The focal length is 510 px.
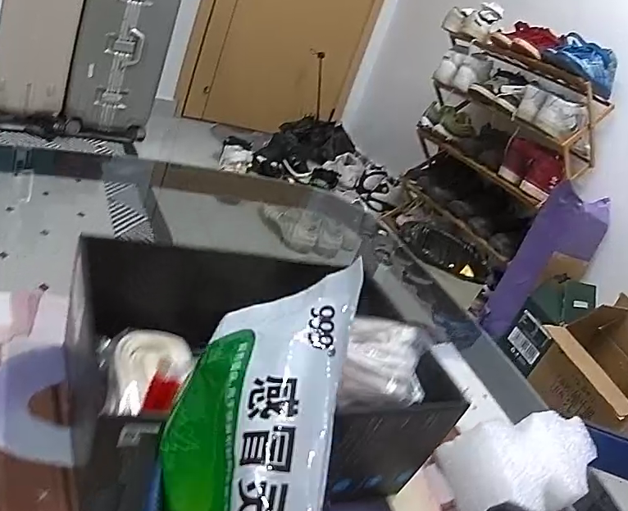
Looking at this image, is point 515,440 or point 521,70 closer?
point 515,440

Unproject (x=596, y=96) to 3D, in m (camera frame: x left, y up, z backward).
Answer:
(-0.957, 0.542, -1.430)

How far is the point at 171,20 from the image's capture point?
169.3cm

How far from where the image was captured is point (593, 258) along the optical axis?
153.9 centimetres

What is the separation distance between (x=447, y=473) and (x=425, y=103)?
2392mm

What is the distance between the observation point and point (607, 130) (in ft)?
4.942

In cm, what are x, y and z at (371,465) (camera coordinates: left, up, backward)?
(-3.1, -9.9, -22.7)

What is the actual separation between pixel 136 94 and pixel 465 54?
4.149ft

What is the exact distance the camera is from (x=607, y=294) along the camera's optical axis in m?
1.491

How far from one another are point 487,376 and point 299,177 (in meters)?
1.595

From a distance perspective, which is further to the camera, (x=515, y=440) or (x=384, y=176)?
(x=384, y=176)

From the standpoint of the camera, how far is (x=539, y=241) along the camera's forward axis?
1.460 meters

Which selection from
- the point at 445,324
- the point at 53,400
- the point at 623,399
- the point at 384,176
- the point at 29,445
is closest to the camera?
the point at 29,445

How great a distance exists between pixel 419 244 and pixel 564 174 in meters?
0.651

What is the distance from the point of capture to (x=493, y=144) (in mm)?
1733

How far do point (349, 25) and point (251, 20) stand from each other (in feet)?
1.812

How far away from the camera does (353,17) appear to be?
8.267ft

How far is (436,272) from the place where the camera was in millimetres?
1075

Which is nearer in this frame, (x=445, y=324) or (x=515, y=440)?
(x=515, y=440)

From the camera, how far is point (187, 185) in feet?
1.936

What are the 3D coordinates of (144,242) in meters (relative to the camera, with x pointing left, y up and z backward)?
(0.085, 0.008, -0.245)

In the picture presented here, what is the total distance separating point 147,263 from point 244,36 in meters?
2.376

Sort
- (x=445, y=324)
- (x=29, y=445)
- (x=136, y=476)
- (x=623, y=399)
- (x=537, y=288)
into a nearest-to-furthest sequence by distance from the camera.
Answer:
1. (x=136, y=476)
2. (x=29, y=445)
3. (x=445, y=324)
4. (x=623, y=399)
5. (x=537, y=288)
